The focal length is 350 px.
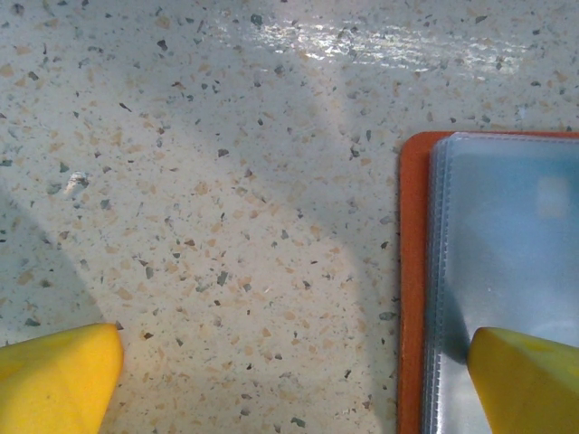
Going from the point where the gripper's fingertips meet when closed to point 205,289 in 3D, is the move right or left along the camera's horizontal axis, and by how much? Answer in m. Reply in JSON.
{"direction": "left", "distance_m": 0.024}

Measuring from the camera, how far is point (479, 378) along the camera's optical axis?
3.53 inches

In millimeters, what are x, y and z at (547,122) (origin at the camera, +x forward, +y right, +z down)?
(105, 78, -28)

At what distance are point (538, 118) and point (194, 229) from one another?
10.7cm

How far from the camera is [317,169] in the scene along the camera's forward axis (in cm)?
10.1

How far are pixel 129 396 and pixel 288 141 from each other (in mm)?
83

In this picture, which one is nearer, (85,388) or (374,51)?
(85,388)

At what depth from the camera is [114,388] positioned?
9.4 centimetres

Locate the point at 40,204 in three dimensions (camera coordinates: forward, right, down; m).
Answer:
(0.097, -0.069, -0.003)

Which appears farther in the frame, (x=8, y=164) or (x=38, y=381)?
(x=8, y=164)

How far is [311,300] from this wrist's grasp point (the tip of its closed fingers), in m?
0.01

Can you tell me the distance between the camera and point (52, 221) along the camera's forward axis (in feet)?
0.32

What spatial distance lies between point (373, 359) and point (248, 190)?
0.195 feet

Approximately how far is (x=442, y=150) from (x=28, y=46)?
121 millimetres

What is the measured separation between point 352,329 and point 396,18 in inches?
3.62

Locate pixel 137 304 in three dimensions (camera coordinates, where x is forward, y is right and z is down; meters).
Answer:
(0.097, -0.042, 0.024)

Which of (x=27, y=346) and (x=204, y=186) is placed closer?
(x=27, y=346)

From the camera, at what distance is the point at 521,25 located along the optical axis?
105 millimetres

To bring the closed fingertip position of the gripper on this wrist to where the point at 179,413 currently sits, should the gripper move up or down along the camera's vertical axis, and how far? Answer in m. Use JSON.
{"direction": "down", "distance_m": 0.020}

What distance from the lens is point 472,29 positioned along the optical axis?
0.344 ft

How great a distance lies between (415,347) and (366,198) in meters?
0.04

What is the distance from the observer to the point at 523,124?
0.342 ft

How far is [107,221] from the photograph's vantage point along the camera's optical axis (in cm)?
9.7

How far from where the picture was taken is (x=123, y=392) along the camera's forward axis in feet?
0.31

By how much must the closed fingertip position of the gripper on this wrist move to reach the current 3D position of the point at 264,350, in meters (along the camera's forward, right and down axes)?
(0.005, -0.008, 0.003)
